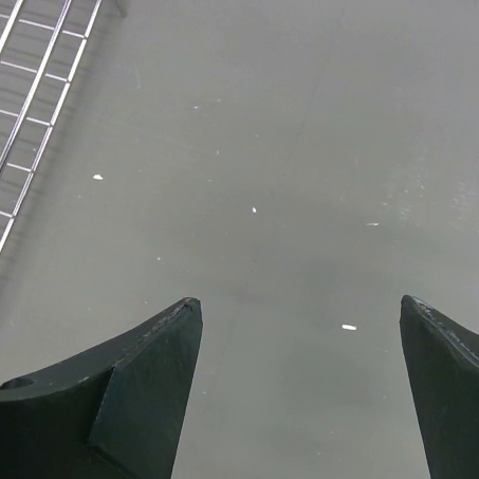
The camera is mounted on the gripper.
Distance from the fingertips to the dish rack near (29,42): 29 cm.
